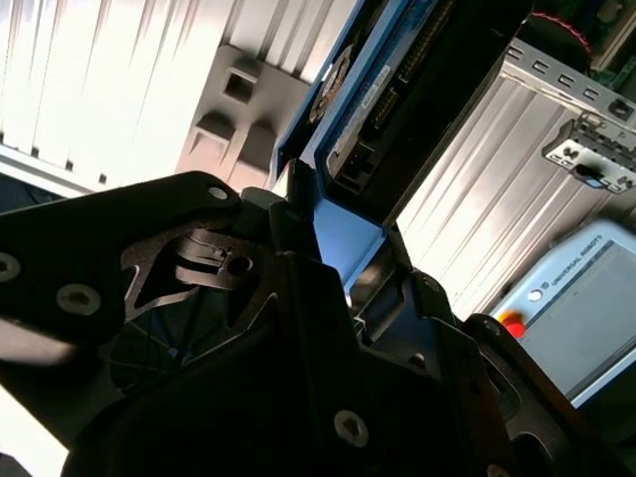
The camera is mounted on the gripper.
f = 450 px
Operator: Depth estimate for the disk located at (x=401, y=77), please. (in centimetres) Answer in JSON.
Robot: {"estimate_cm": 13.4}
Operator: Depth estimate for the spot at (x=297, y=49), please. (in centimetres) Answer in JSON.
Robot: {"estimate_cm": 46.4}
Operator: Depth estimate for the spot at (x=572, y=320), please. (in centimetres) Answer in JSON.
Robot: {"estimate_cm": 60.5}
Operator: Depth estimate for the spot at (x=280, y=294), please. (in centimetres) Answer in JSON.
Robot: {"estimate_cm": 9.1}
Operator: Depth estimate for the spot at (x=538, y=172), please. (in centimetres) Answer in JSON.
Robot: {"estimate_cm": 53.6}
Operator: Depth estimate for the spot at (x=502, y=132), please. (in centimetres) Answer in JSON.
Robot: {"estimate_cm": 51.1}
